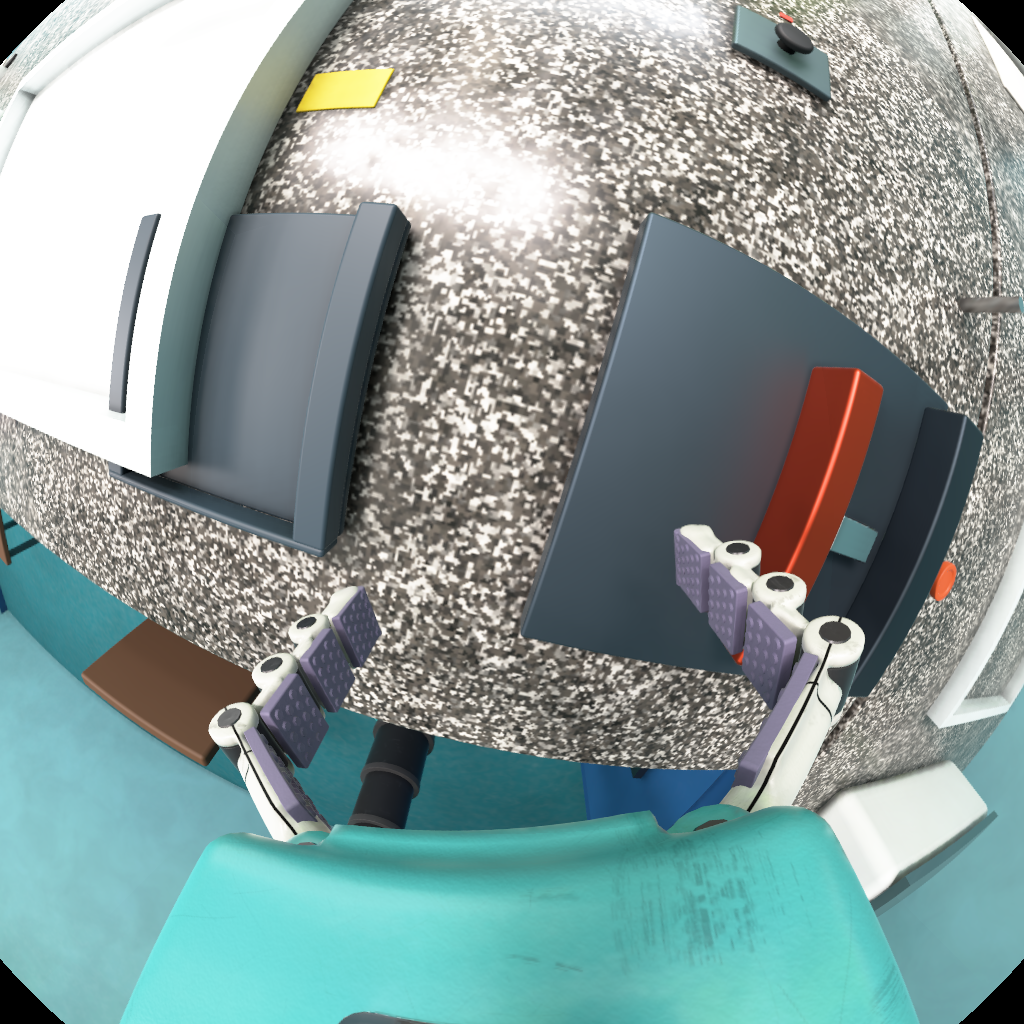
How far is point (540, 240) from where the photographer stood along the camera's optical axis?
0.218 metres

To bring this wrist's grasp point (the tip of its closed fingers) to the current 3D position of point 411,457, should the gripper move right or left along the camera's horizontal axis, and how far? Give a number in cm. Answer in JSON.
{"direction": "left", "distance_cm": 6.9}

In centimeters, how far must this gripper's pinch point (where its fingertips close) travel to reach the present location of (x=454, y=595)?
15.8

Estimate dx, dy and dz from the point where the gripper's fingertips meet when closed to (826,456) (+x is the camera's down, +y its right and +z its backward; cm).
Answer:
(-5.9, 17.9, -4.0)

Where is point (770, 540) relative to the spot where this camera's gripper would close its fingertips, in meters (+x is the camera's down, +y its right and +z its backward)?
(-0.009, 0.163, -0.080)

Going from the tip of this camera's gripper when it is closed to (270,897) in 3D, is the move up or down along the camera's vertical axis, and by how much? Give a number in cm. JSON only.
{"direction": "down", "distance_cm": 1.7}

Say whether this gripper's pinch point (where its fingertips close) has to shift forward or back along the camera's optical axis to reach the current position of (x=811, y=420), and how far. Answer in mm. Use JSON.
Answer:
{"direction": "forward", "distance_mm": 58}

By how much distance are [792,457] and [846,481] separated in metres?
0.043

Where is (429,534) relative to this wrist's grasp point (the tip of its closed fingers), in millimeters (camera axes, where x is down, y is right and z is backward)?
(-12, -60, -133)

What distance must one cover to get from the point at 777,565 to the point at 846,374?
0.408 feet

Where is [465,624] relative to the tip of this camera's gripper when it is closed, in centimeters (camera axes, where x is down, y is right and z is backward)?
(5.8, -3.8, -15.5)

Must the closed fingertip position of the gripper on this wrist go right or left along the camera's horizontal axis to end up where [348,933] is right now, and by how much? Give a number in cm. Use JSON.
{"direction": "left", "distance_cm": 1.9}

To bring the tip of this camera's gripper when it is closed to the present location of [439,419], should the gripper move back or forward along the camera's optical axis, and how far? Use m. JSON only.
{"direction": "forward", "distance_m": 0.109}

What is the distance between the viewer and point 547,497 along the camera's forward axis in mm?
270

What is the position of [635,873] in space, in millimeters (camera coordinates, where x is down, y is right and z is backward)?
(35, 12, -28)

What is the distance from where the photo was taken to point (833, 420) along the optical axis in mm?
184

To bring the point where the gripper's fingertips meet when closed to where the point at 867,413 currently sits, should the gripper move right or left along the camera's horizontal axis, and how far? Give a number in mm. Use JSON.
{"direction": "right", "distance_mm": 205}

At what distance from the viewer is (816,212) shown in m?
0.192

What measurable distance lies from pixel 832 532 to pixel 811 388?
0.306 feet

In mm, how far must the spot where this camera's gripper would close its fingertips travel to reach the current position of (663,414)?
144
